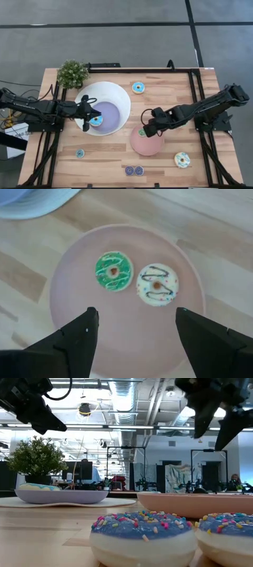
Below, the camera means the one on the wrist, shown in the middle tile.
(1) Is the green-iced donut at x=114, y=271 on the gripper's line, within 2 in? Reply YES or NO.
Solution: YES
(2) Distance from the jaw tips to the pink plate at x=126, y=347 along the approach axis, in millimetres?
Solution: 89 mm
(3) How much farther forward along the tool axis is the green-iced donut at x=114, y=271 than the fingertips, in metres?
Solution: 0.103 m
